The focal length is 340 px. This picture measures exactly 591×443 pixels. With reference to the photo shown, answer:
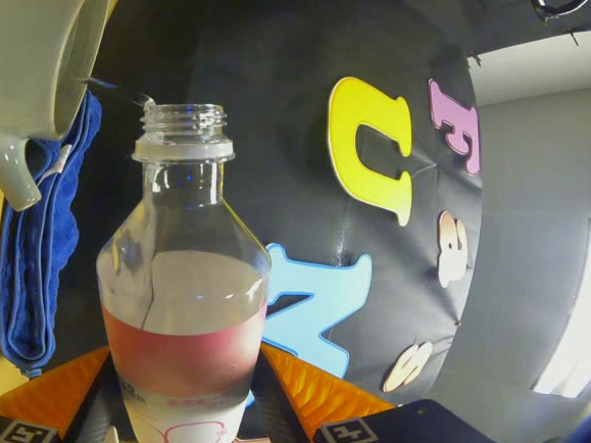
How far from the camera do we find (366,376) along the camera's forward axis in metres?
0.799

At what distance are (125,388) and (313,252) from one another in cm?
56.7

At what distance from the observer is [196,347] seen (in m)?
0.085

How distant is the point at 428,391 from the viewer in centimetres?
111.3

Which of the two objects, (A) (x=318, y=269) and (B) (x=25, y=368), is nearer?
(B) (x=25, y=368)

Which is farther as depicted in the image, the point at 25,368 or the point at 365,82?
the point at 365,82

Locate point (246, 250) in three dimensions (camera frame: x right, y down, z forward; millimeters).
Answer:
(-15, 10, 98)

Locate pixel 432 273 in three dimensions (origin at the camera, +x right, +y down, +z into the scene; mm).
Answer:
(444, 179, 963)

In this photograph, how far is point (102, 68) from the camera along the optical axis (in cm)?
43.4

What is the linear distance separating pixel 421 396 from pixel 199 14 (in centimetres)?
155.1

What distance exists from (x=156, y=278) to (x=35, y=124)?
2.19 inches

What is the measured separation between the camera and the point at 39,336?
8.32 inches

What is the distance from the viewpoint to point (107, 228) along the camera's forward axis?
0.438 metres

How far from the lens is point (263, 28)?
605 millimetres

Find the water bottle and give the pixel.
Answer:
(183, 259)

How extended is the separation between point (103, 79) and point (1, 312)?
0.458 m

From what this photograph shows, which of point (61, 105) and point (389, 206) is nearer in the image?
point (61, 105)

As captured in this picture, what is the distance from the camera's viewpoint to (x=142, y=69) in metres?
0.470
